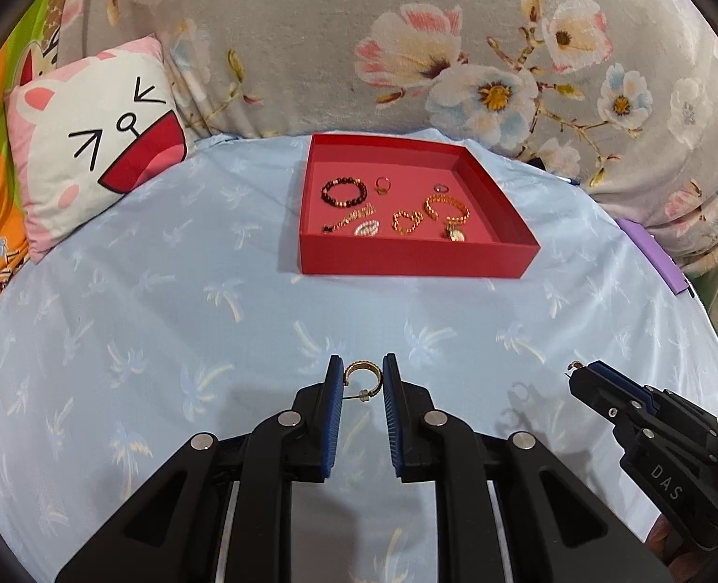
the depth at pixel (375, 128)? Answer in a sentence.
Its depth is about 19.7 inches.
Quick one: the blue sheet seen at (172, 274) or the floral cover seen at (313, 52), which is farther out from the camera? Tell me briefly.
the floral cover
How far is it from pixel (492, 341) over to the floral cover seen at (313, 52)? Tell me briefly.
About 20.0 inches apart.
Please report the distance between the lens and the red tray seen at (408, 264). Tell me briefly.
Estimated at 10.3 inches.
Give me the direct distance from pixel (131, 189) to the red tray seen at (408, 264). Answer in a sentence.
They're about 17.7 inches apart.
